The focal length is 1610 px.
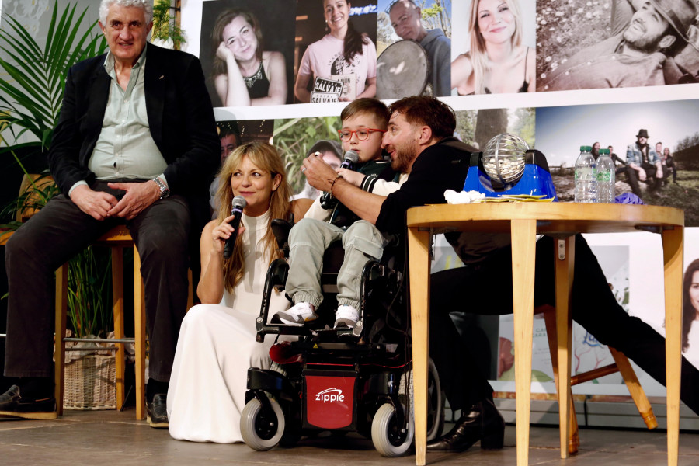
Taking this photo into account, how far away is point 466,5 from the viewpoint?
24.1 ft

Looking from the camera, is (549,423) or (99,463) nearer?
(99,463)

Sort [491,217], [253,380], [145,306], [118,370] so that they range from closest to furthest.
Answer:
1. [491,217]
2. [253,380]
3. [145,306]
4. [118,370]

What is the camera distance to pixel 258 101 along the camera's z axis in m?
7.92

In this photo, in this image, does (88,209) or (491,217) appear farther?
(88,209)

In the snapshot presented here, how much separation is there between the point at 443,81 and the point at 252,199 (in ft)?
4.50

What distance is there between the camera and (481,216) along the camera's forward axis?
13.6ft

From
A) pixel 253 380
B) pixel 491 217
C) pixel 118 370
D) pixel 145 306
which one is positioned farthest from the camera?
pixel 118 370

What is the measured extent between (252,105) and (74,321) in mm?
1413

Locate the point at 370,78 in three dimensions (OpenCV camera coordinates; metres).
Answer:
(0.10, -0.73, 7.60)

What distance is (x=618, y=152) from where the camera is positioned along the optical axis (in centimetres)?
684

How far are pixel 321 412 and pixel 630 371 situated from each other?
45.3 inches

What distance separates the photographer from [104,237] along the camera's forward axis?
7090mm

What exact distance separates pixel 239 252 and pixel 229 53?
1952 mm

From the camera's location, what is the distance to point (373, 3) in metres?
7.59

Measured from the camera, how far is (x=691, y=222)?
6602mm

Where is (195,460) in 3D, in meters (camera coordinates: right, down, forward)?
(-0.45, 0.66, 4.67)

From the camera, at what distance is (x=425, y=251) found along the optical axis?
462cm

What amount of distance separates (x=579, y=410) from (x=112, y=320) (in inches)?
105

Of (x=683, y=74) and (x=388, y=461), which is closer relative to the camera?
(x=388, y=461)

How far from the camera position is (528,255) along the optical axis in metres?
4.04

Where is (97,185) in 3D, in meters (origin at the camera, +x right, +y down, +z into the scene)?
(-1.11, -0.21, 7.10)

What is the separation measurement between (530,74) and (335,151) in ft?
3.64
